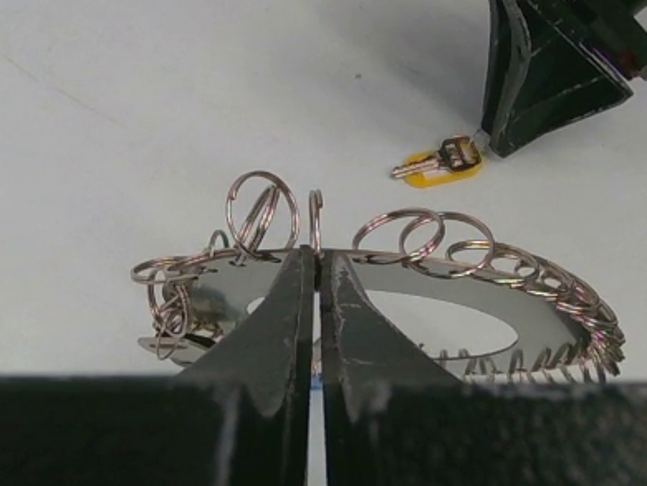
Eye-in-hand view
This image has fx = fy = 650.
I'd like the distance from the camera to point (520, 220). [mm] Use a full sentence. Relative to the camera, point (520, 220) sits at a depth of 377mm.
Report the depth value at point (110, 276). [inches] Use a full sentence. Along the camera's viewing axis, point (110, 276) is 15.2in out.
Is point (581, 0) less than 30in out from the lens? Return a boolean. True
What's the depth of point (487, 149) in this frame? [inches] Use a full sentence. Looking through the camera, point (487, 149) is about 15.6in away.
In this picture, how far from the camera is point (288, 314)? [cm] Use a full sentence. The camera sees point (288, 314) at a depth of 10.5cm.
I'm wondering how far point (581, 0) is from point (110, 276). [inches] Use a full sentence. distance from point (110, 276) to point (581, 0) is roughly 11.6in
